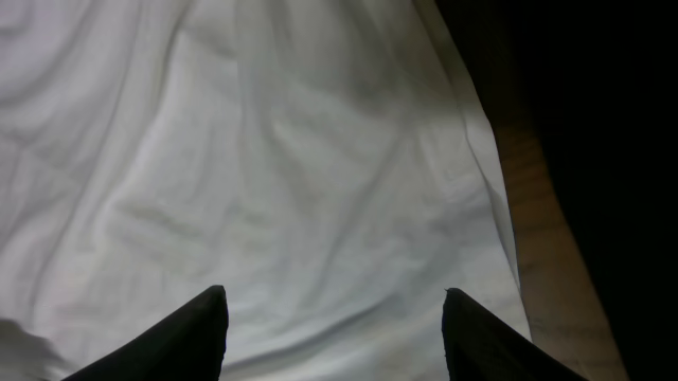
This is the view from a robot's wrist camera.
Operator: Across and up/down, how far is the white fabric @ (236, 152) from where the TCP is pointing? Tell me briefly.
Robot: About 6.0cm to the left and 0.6cm up.
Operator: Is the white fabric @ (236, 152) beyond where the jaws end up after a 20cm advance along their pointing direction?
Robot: no
